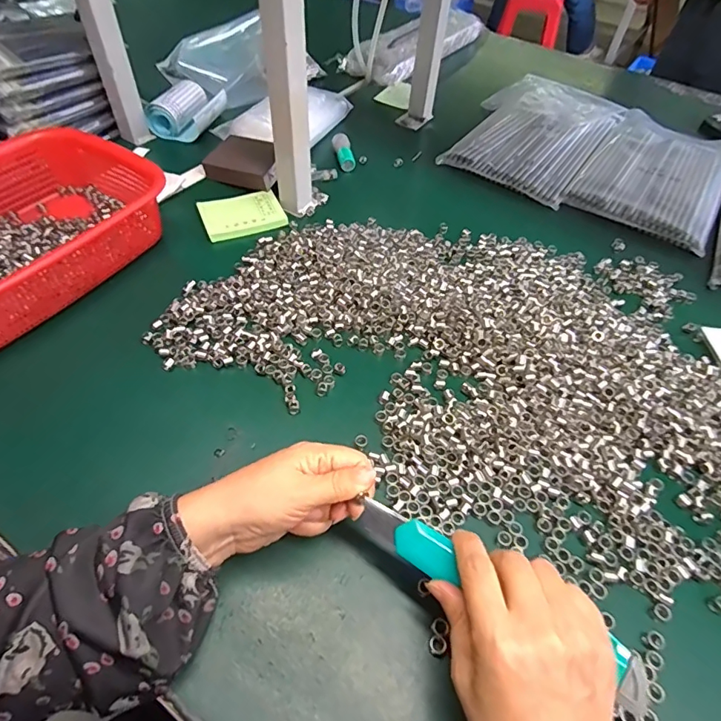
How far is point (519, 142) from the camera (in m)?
0.723
